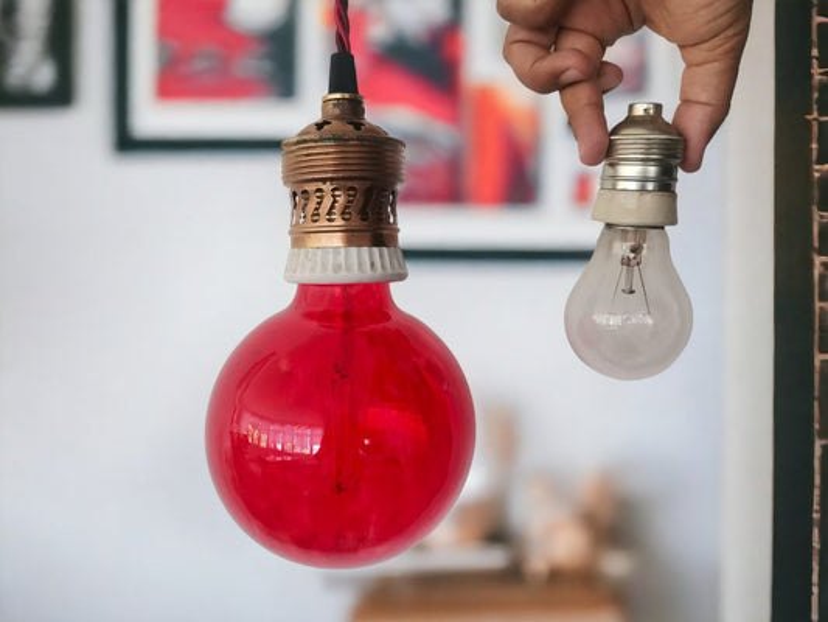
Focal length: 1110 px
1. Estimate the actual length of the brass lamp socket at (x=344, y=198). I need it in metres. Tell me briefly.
around 0.068 m
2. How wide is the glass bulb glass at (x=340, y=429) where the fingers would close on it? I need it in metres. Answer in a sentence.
That'd be about 0.091 m.
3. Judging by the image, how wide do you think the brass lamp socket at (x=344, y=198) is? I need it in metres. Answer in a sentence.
My estimate is 0.038 m.
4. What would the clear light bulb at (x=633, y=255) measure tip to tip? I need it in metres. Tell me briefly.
Around 0.101 m, longest side.
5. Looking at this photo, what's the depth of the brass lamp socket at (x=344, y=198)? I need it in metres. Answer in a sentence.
Its depth is about 0.401 m.
